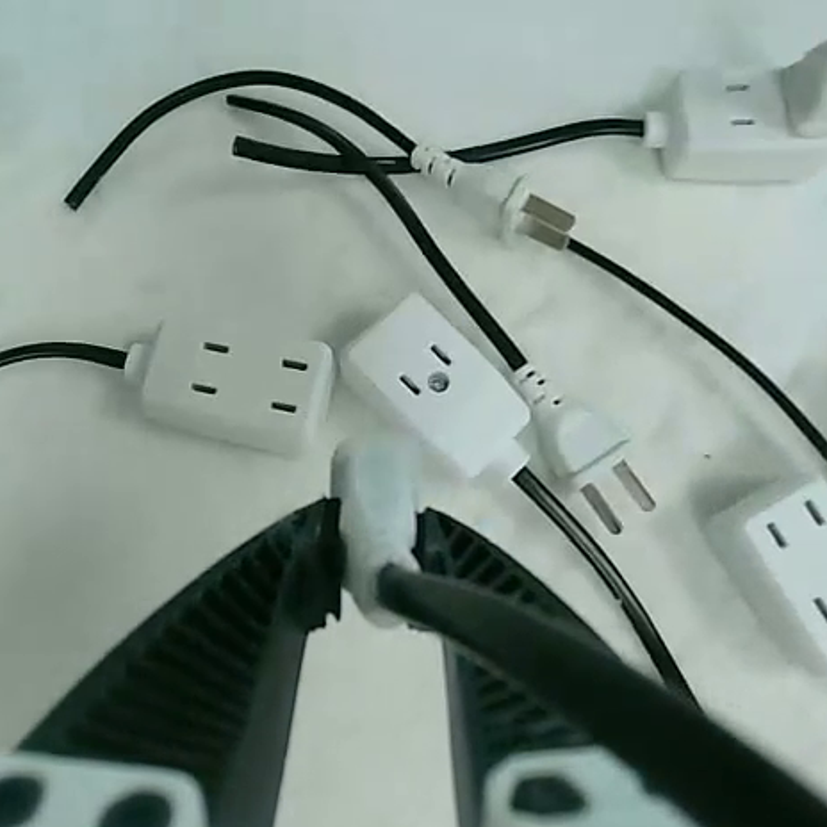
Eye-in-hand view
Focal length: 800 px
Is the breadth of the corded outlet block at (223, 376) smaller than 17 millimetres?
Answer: Nope.
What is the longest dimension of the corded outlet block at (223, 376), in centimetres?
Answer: 5.8 centimetres.
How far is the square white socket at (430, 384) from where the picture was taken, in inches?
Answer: 8.5 inches.
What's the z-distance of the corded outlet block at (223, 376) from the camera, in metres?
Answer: 0.224 metres.
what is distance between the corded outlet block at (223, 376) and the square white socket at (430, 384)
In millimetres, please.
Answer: 58 millimetres.
